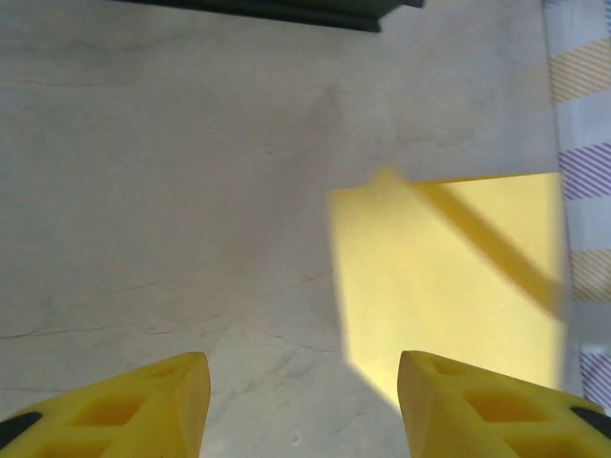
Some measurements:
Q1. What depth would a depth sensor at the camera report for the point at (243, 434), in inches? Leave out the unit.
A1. 7.6

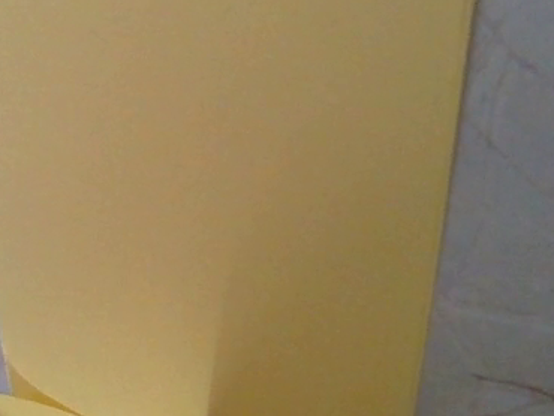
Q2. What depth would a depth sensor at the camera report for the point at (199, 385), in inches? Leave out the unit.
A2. 3.5

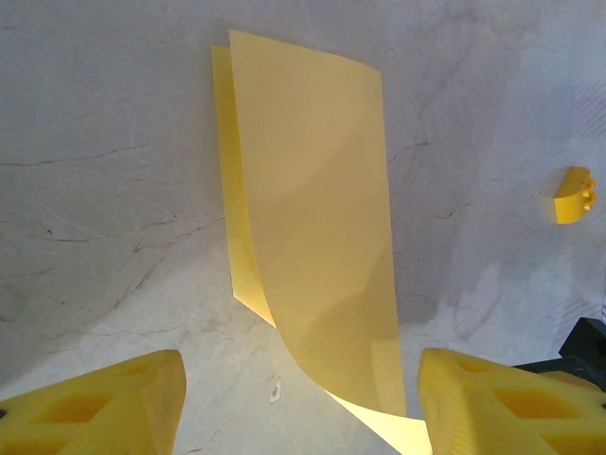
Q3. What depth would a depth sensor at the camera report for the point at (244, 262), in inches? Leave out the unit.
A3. 5.8

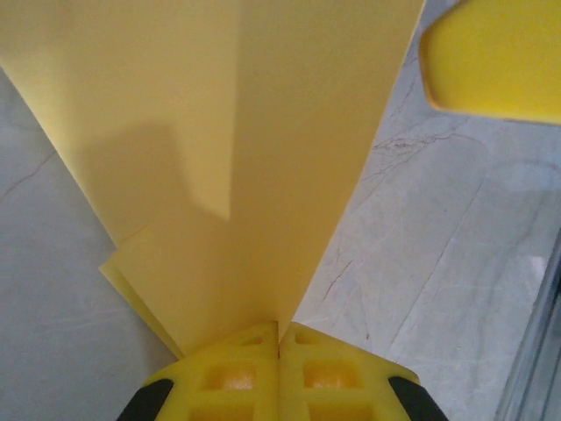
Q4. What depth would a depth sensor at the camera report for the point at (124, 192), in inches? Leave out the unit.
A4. 2.9

